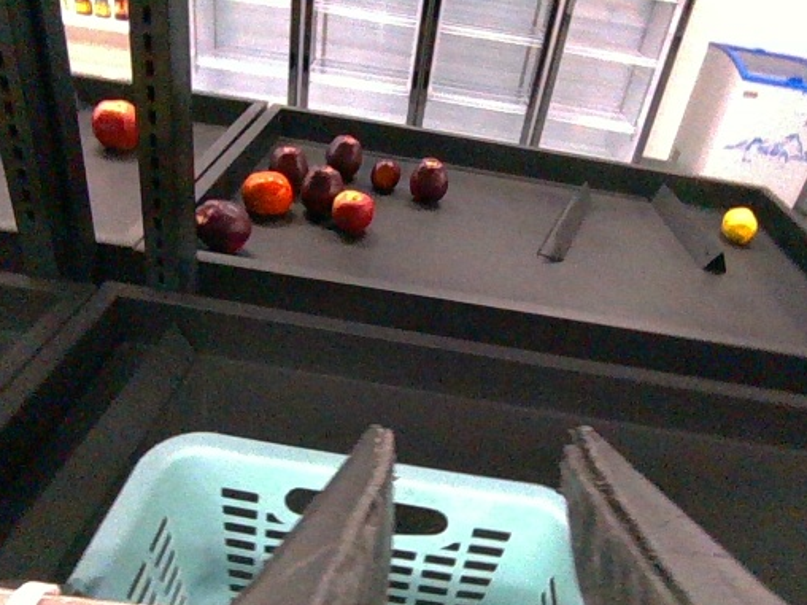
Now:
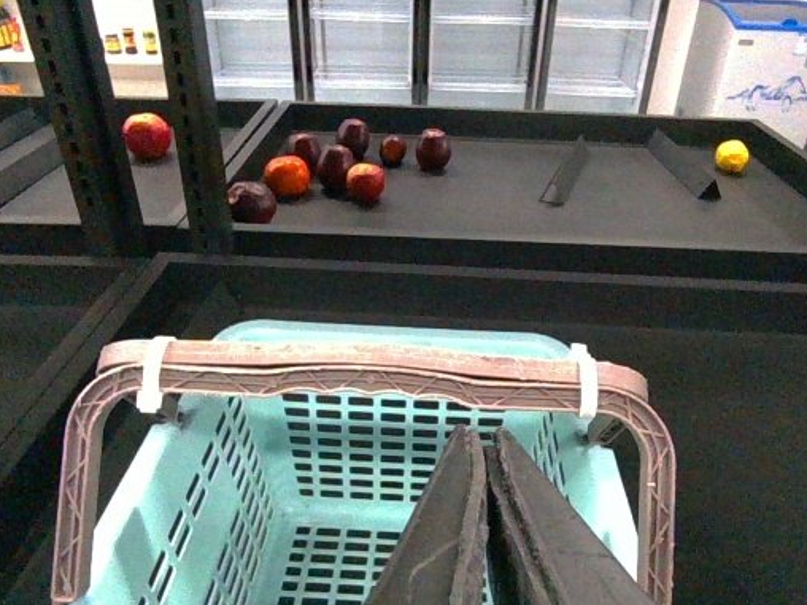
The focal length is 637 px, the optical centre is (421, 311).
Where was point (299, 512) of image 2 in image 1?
out of view
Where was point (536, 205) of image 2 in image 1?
[533, 259]
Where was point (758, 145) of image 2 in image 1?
[765, 215]
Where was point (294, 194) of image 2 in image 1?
[273, 215]
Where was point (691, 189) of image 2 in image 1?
[696, 257]
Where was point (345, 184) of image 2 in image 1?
[330, 212]
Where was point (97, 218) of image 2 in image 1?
[36, 231]
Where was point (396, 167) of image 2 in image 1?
[387, 194]
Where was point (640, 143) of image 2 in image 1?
[645, 197]
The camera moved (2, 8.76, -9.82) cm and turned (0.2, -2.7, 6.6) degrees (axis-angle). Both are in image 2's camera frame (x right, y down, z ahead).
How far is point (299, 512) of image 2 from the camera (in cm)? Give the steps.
In image 1: out of view, so can't triangulate
Depth by eye ≈ 56.6 cm
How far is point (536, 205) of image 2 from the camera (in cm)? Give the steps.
In image 1: (533, 259)
Lens distortion: small
With the camera's turn undone = (533, 259) rotated by (-0.2, 2.7, -6.6) degrees = (557, 246)
Disparity in y = 246 − 205 = 41 px
Pixels from centre = 246 − 311 = -65 px
Depth = (focal length × move down − pixels from centre × move ahead) ÷ disparity = (637 × 8.76 − (-65) × (-9.82)) ÷ 41 = (5580.12 − 638.3) ÷ 41 = 4941.82 ÷ 41 = 120.5 cm
